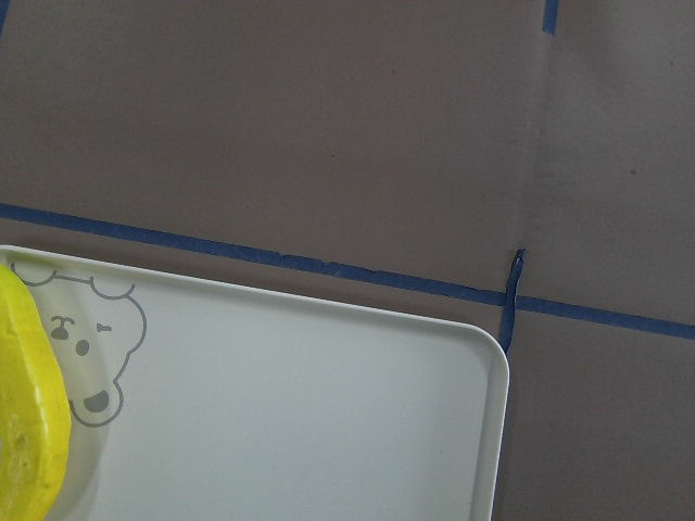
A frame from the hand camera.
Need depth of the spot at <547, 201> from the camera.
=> 14.6 inches.
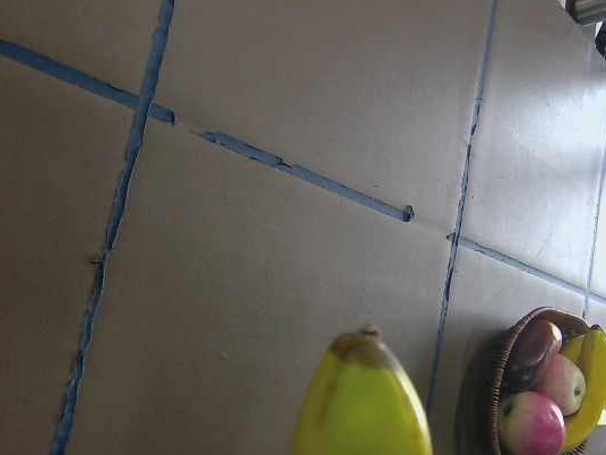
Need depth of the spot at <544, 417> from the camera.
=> 23.8 inches.
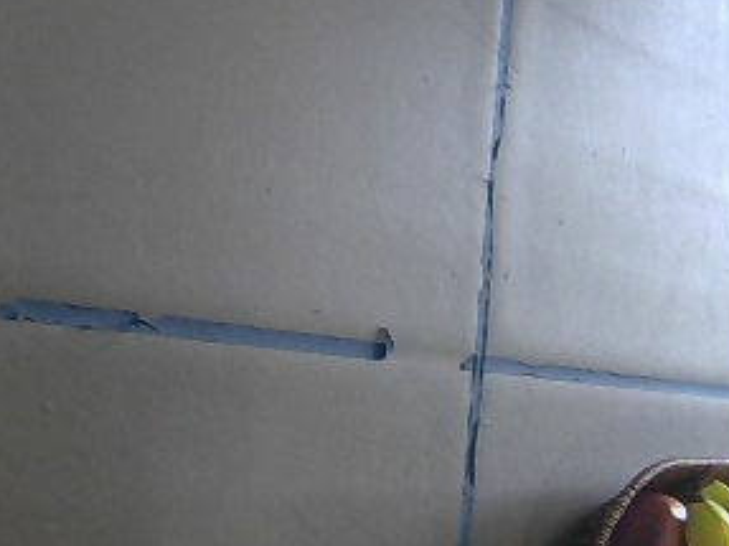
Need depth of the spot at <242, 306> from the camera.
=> 23.1 inches.
